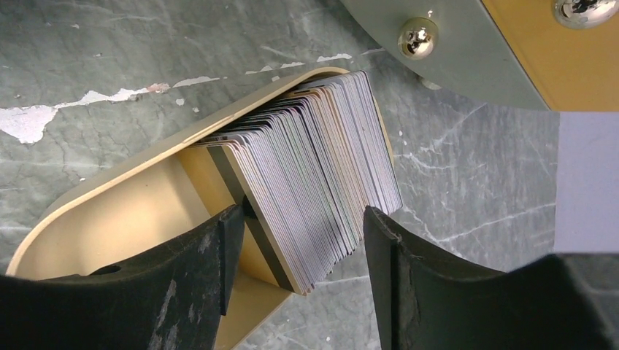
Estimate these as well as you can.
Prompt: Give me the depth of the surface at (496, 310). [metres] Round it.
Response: Depth: 0.05 metres.

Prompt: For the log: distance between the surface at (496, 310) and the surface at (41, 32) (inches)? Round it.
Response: 7 inches

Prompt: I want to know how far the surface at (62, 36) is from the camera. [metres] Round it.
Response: About 0.14 metres from the camera.

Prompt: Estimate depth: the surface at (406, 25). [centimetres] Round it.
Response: Close to 18 centimetres.

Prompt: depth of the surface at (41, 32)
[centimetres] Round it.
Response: 13 centimetres.

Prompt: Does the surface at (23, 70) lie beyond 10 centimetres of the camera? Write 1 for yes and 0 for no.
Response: 1

